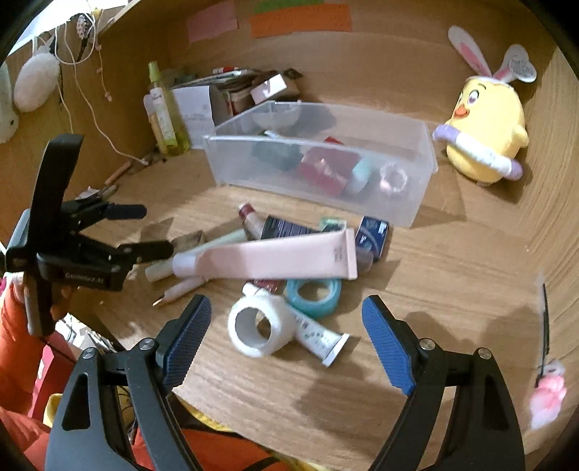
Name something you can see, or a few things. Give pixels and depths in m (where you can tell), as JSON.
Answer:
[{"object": "teal tape roll", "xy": [315, 292], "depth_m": 0.172}, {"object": "pink paw pen", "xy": [546, 391]}, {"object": "clear plastic bin", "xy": [398, 207]}, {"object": "yellow plush chick", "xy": [485, 134]}, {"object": "white tape roll", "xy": [253, 326], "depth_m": 0.151}, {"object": "long pink tube", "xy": [268, 259], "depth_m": 0.157}]

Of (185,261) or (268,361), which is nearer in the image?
(268,361)

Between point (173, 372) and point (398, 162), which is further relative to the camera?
point (398, 162)

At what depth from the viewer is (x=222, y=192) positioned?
11.24 inches

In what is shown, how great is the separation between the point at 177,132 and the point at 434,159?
44.8cm

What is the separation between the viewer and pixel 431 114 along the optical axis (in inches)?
12.23

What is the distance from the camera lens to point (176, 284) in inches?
7.48

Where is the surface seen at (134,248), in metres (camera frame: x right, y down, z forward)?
(-0.125, 0.006, 0.156)

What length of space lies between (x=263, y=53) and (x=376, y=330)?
518 mm

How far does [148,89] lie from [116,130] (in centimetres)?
13.5

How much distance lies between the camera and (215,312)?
0.551 ft

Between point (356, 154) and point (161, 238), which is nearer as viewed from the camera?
point (356, 154)

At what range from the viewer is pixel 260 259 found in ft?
0.52

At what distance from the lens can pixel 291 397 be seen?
0.12 m

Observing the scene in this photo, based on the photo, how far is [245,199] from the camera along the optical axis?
269 mm

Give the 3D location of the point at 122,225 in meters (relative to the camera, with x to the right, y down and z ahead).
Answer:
(-0.244, -0.022, 0.271)

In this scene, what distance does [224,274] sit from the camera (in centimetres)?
17.2

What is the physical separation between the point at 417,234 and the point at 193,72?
2.011 feet
